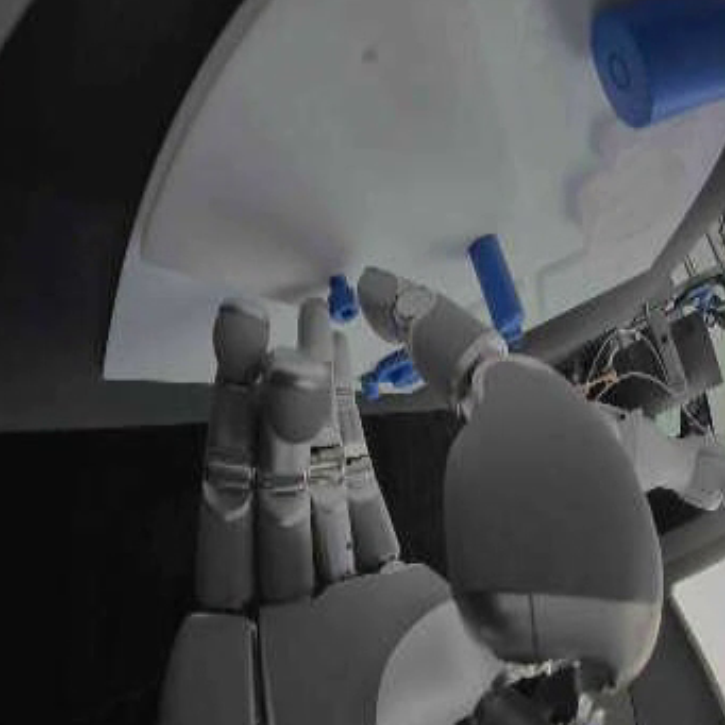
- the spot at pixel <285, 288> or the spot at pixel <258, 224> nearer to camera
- That would be the spot at pixel <258, 224>.
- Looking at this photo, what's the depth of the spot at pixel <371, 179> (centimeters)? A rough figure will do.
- 10cm.
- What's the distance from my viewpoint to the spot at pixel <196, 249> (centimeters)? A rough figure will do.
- About 10cm.
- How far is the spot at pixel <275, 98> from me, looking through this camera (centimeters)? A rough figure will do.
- Close to 6cm.
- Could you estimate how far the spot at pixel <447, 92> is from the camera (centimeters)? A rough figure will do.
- Somewhere near 7cm.
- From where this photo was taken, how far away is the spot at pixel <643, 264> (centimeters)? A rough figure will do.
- 22cm from the camera.
